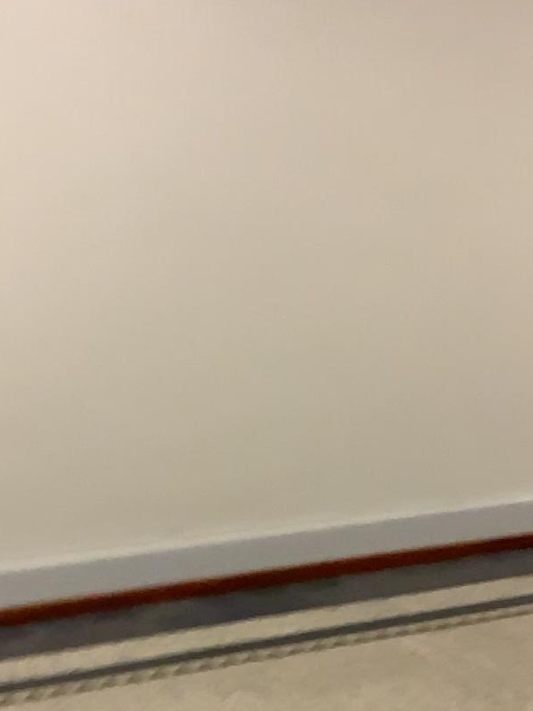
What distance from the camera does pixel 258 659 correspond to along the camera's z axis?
4461 millimetres

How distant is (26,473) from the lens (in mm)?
4884

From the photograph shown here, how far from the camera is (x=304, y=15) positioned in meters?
5.16

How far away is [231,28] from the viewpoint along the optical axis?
5056 mm

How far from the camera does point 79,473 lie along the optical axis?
195 inches

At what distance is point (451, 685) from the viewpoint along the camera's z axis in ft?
13.7

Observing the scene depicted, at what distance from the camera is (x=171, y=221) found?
502cm
